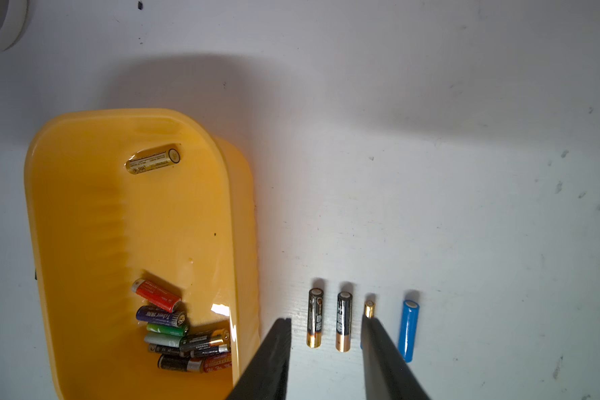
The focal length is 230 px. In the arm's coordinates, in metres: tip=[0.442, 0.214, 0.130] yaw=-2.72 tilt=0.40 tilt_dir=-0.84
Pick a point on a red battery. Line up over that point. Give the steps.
Red battery: pixel (145, 288)
Where the gripper would land: (339, 249)
Offset right in the picture ≈ -0.192 m
Offset up in the picture ≈ -0.043 m
Picture right, in the arm's axes = (cos(yaw), sin(yaw)) = (cos(-2.72), sin(-2.72)) = (-0.912, -0.409)
Picture up, in the arm's axes = (-sin(yaw), cos(yaw)) = (0.409, -0.912)
Move = offset right · picture right + offset up · picture up = -0.192 · (-0.912, -0.409) + (-0.043) · (0.409, -0.912) = (0.158, 0.118) m
Goal = tip + move = (0.442, 0.214) + (0.158, 0.118) = (0.600, 0.332) m
Length of the move = √(0.158² + 0.118²) = 0.197 m
Already lined up (within 0.02 m)? 0.197 ≥ 0.02, so no
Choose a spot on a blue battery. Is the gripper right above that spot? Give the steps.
Blue battery: pixel (409, 306)
Where the gripper would land: (339, 249)
Offset right in the picture ≈ 0.061 m
Offset up in the picture ≈ -0.042 m
Picture right, in the arm's axes = (cos(yaw), sin(yaw)) = (cos(-2.72), sin(-2.72)) = (-0.912, -0.409)
Picture up, in the arm's axes = (-sin(yaw), cos(yaw)) = (0.409, -0.912)
Move = offset right · picture right + offset up · picture up = 0.061 · (-0.912, -0.409) + (-0.042) · (0.409, -0.912) = (-0.073, 0.013) m
Goal = tip + move = (0.442, 0.214) + (-0.073, 0.013) = (0.369, 0.227) m
Length of the move = √((-0.073)² + 0.013²) = 0.074 m
Lined up (within 0.02 m)? 0.074 ≥ 0.02, so no
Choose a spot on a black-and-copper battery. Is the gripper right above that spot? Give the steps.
Black-and-copper battery: pixel (315, 297)
Where the gripper would land: (339, 249)
Offset right in the picture ≈ -0.021 m
Offset up in the picture ≈ -0.039 m
Picture right, in the arm's axes = (cos(yaw), sin(yaw)) = (cos(-2.72), sin(-2.72)) = (-0.912, -0.409)
Picture up, in the arm's axes = (-sin(yaw), cos(yaw)) = (0.409, -0.912)
Move = offset right · picture right + offset up · picture up = -0.021 · (-0.912, -0.409) + (-0.039) · (0.409, -0.912) = (0.003, 0.044) m
Goal = tip + move = (0.442, 0.214) + (0.003, 0.044) = (0.445, 0.258) m
Length of the move = √(0.003² + 0.044²) = 0.044 m
Lined up (within 0.02 m)? 0.044 ≥ 0.02, so no
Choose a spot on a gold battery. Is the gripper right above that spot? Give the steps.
Gold battery: pixel (140, 164)
Where the gripper would land: (339, 249)
Offset right in the picture ≈ -0.186 m
Offset up in the picture ≈ 0.070 m
Picture right, in the arm's axes = (cos(yaw), sin(yaw)) = (cos(-2.72), sin(-2.72)) = (-0.912, -0.409)
Picture up, in the arm's axes = (-sin(yaw), cos(yaw)) = (0.409, -0.912)
Move = offset right · picture right + offset up · picture up = -0.186 · (-0.912, -0.409) + 0.070 · (0.409, -0.912) = (0.198, 0.012) m
Goal = tip + move = (0.442, 0.214) + (0.198, 0.012) = (0.640, 0.226) m
Length of the move = √(0.198² + 0.012²) = 0.198 m
Lined up (within 0.02 m)? 0.198 ≥ 0.02, so no
